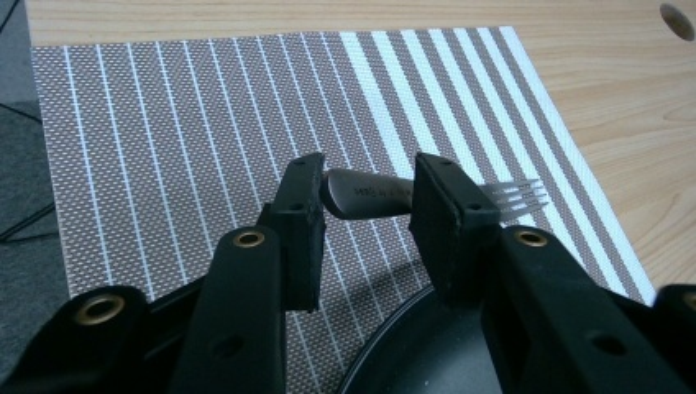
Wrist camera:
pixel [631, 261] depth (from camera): 232 mm
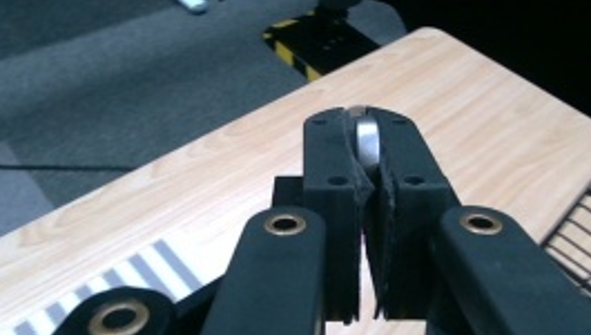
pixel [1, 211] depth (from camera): 1228 mm
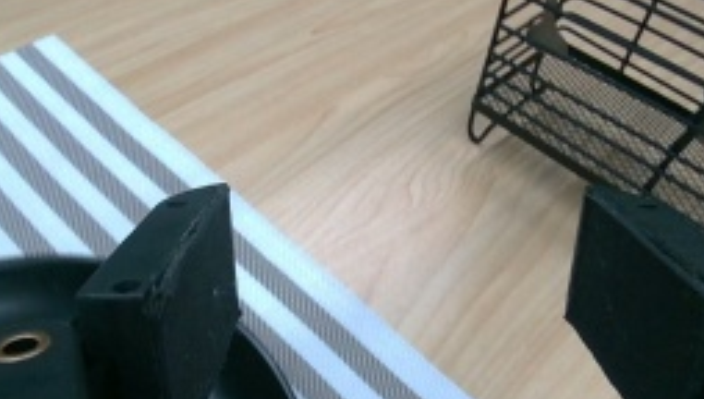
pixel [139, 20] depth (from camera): 401 mm
